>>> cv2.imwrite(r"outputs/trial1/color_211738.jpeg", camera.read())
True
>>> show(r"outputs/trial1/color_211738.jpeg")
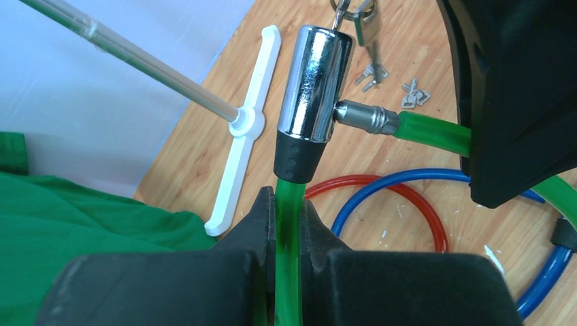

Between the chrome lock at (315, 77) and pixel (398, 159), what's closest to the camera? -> the chrome lock at (315, 77)
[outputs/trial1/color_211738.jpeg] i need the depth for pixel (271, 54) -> 51.0 cm
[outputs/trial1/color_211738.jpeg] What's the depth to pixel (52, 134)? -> 49.0 cm
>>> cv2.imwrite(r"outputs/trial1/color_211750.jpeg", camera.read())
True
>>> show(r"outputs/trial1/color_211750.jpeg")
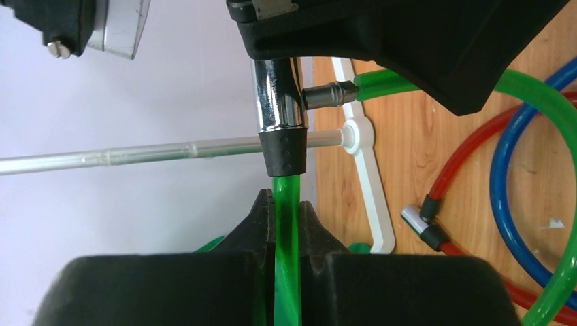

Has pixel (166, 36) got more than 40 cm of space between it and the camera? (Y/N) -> Y
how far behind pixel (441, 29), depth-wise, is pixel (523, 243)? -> 13.2 cm
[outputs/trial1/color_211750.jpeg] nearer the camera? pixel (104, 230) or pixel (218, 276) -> pixel (218, 276)
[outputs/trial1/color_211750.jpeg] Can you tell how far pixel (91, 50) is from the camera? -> 52.4 cm
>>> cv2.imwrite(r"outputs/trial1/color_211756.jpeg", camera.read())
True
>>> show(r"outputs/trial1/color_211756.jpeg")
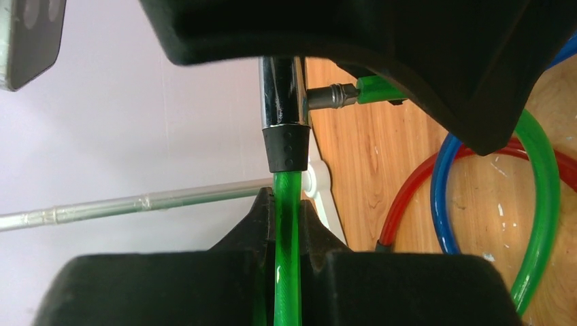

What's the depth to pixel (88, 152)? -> 54.7 cm
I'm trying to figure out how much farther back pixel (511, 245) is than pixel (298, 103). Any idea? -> 9.5 cm
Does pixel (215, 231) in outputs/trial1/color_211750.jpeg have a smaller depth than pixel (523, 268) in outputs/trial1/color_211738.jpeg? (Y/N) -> N
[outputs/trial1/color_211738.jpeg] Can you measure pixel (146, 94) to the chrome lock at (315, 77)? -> 55.8 cm
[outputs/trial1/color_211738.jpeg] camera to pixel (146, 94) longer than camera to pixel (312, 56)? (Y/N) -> Y
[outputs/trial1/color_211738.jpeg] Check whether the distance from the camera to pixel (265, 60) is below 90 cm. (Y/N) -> Y
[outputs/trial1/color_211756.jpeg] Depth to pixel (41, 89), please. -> 52.6 cm
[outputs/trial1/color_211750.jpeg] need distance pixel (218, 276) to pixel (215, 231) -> 61.8 cm
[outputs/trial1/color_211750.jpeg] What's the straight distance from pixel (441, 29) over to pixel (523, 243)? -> 21.7 cm
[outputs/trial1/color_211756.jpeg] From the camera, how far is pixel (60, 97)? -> 53.6 cm
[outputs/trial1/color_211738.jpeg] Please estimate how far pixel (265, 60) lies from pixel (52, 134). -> 38.0 cm
